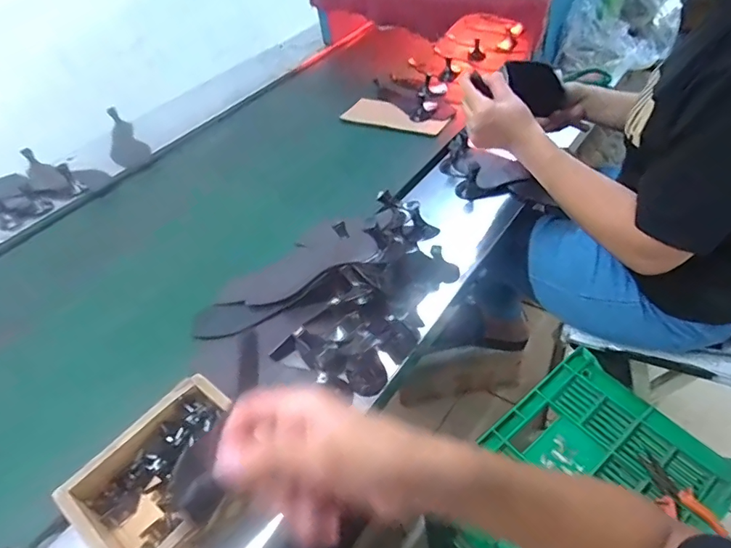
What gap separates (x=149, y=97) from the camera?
2208 millimetres

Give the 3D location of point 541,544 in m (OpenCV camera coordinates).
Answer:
(0.127, 0.195, 0.321)

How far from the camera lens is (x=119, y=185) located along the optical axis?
1028 mm

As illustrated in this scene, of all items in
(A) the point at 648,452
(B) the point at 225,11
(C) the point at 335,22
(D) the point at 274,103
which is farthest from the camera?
(B) the point at 225,11

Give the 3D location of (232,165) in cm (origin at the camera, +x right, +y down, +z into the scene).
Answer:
(-28.6, -23.3, 107.3)

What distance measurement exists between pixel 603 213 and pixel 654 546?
407 mm

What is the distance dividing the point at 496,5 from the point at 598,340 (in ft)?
2.456

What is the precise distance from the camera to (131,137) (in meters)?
1.168

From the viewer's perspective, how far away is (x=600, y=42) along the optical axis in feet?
3.510

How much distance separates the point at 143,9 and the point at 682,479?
2452 millimetres

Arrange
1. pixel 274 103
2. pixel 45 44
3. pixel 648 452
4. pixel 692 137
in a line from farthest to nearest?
pixel 45 44 > pixel 274 103 > pixel 648 452 > pixel 692 137

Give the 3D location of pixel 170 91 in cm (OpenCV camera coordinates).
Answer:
(-86.2, -80.2, 223.6)

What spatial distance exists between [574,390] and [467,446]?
0.561 meters

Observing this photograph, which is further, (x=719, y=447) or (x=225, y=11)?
(x=225, y=11)

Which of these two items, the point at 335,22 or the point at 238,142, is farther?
the point at 335,22

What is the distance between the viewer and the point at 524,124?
0.638 meters

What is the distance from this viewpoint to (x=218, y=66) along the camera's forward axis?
2312 millimetres

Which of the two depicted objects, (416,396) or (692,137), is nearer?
(692,137)

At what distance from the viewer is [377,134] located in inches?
42.43

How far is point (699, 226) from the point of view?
659 mm

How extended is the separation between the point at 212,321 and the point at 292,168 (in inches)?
19.27

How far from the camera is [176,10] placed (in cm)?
219.8

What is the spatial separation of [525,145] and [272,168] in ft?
2.021
